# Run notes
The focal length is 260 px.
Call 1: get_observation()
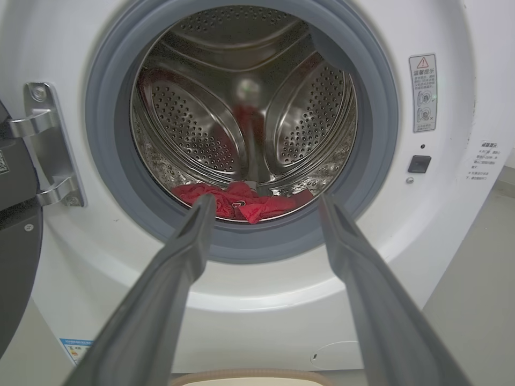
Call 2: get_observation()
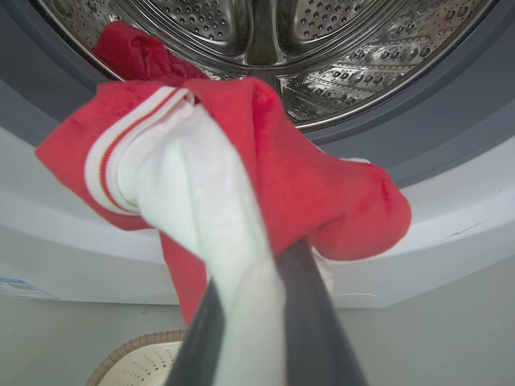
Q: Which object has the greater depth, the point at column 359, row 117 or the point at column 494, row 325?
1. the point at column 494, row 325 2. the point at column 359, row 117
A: 1.
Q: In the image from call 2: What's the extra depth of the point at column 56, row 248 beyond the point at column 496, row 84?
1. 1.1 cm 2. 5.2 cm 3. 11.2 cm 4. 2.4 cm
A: 3.
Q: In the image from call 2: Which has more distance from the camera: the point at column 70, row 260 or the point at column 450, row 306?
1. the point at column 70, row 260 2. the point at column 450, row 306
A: 2.
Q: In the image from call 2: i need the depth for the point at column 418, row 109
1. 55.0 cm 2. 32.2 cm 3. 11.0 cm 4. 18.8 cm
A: 4.
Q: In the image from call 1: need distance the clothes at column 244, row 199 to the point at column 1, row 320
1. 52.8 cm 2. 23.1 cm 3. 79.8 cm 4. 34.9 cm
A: 4.
